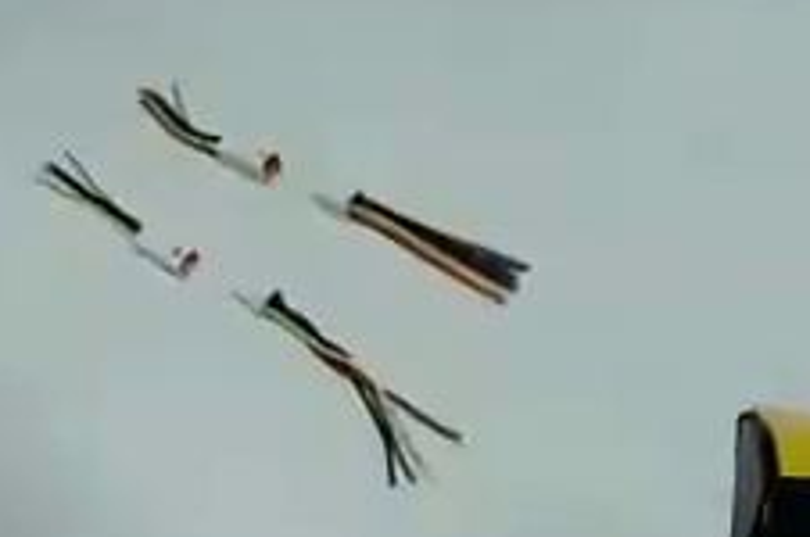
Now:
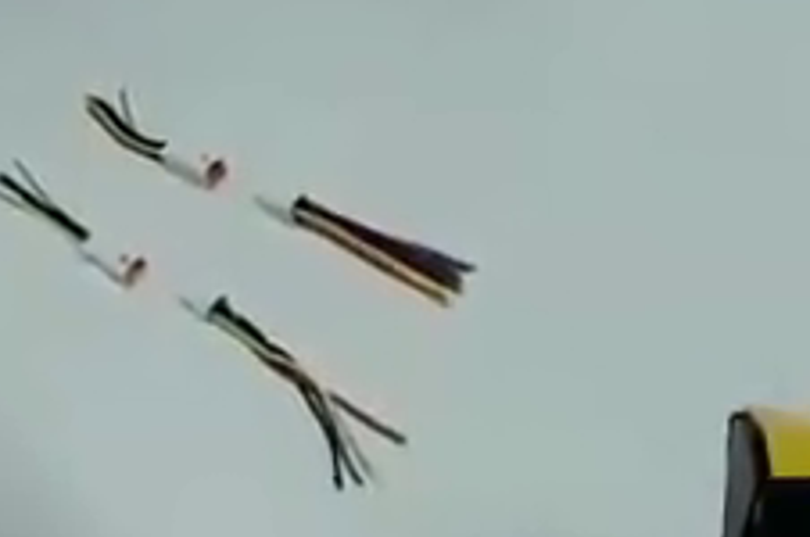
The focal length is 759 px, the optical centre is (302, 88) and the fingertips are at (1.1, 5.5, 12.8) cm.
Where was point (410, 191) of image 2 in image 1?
[465, 190]
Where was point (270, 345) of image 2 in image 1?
[325, 341]
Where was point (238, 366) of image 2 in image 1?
[292, 361]
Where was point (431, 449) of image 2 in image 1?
[484, 448]
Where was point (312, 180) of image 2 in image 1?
[368, 177]
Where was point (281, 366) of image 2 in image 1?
[336, 362]
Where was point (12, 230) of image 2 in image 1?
[62, 221]
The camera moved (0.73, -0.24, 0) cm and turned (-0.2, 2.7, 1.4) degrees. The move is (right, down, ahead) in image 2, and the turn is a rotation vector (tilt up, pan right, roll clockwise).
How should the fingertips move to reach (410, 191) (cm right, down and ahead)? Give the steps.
Same point in image 1: (465, 190)
Lens distortion: too large to triangulate
Depth by eye: about 26.8 cm
Right of the camera = (x - centre x) * depth / focal length = (410 - 302) * 26.8 / 759 = 3.8 cm
Down from the camera = (y - centre y) * depth / focal length = (191 - 88) * 26.8 / 759 = 3.6 cm
From the fingertips = (right, down, depth) - fingertips = (3.8, 3.6, 26.8) - (1.1, 5.5, 12.8) = (2.7, -1.9, 14.0) cm
Is that point where the fingertips would close? no
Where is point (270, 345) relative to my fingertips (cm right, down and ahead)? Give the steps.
Same point in image 1: (325, 341)
Lens distortion: too large to triangulate
Depth by eye: about 22.6 cm
Right of the camera: about -1.0 cm
Down from the camera: about 8.0 cm
From the fingertips = (right, down, depth) - fingertips = (-1.0, 8.0, 22.6) - (1.1, 5.5, 12.8) = (-2.1, 2.5, 9.8) cm
Is that point where the fingertips would close? no
